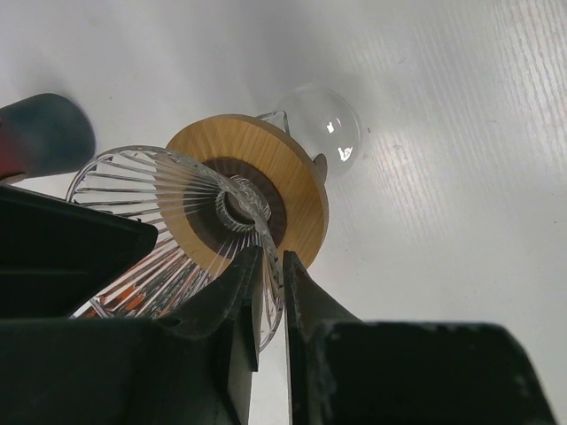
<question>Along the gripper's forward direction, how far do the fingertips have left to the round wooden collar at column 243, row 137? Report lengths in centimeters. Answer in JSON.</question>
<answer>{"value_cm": 5.2}</answer>
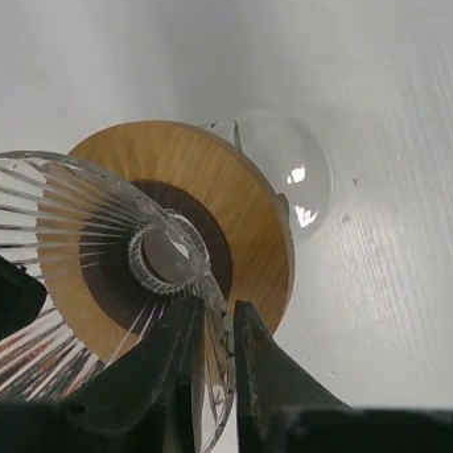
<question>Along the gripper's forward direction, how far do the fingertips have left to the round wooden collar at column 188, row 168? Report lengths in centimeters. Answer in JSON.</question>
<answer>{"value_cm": 4.5}</answer>
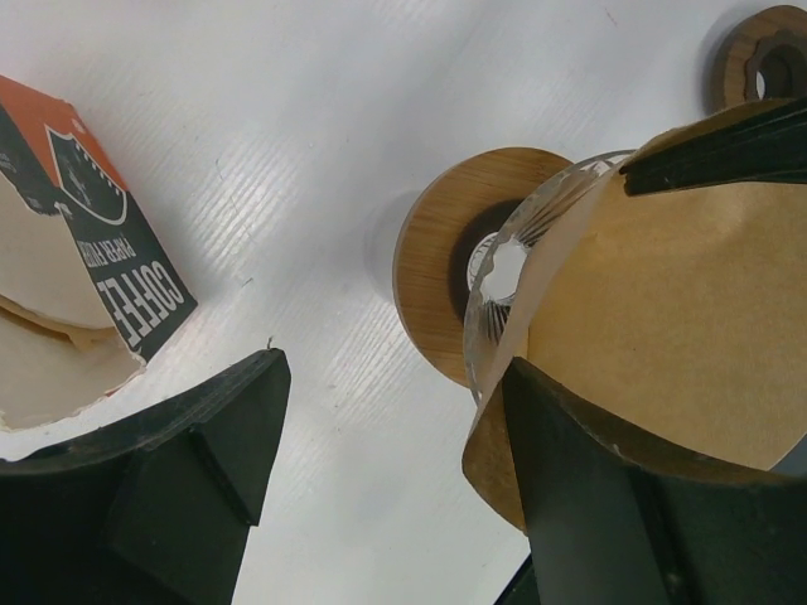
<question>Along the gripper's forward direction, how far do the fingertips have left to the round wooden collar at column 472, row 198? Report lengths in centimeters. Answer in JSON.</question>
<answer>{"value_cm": 7.0}</answer>
